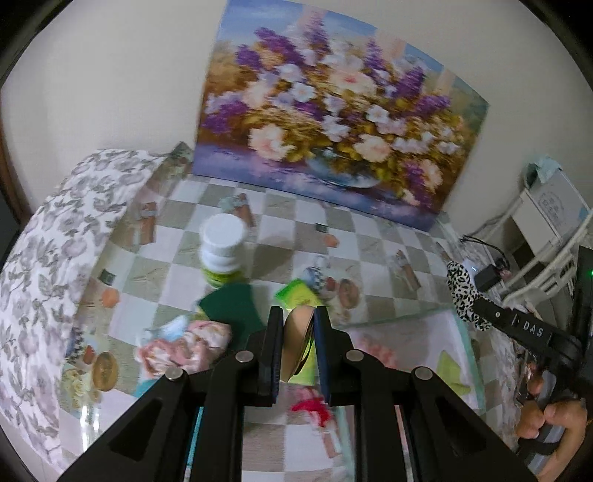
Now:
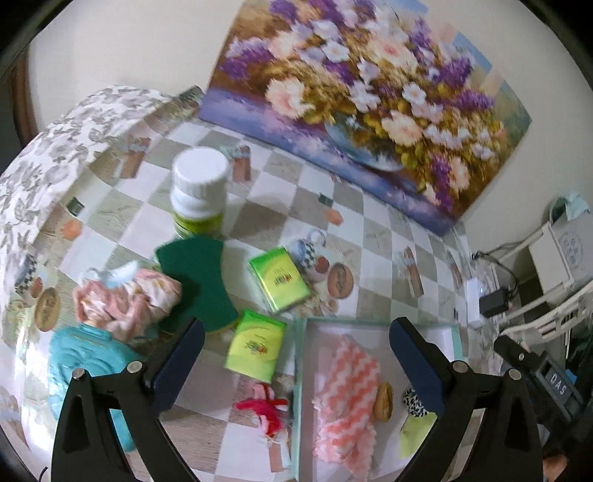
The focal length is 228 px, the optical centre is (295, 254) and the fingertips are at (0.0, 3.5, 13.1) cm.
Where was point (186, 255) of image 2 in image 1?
[225, 302]
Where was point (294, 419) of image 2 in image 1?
[336, 411]
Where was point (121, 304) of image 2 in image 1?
[185, 352]
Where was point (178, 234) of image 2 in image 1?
[211, 285]
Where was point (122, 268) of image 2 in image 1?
[171, 323]
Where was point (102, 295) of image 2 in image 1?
[168, 348]
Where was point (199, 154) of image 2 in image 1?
[220, 221]
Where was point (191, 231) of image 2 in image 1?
[223, 281]
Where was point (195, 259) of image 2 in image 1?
[232, 304]
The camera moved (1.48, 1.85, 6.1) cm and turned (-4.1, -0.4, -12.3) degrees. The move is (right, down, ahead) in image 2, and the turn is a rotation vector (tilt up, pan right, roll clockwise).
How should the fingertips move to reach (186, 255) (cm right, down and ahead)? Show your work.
Same point in image 1: (225, 302)
Lens distortion: too large to triangulate
Depth ≈ 20.5 cm
Right of the camera ≈ -10.6 cm
Down from the camera ≈ 0.1 cm
From the fingertips = (right, down, depth) - fingertips = (-10.6, 0.1, 20.5) - (0.0, 3.5, 13.1) = (-10.6, -3.4, 7.4) cm
Is that point where the fingertips would close? no
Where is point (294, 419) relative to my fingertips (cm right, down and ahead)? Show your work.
Same point in image 1: (336, 411)
Lens distortion: too large to triangulate
Depth ≈ 18.4 cm
Right of the camera ≈ -0.1 cm
Down from the camera ≈ 16.5 cm
From the fingertips = (right, down, depth) - fingertips = (-0.1, 16.5, 18.4) - (0.0, 3.5, 13.1) = (-0.1, 13.0, 5.3) cm
Is that point where the fingertips would close? no
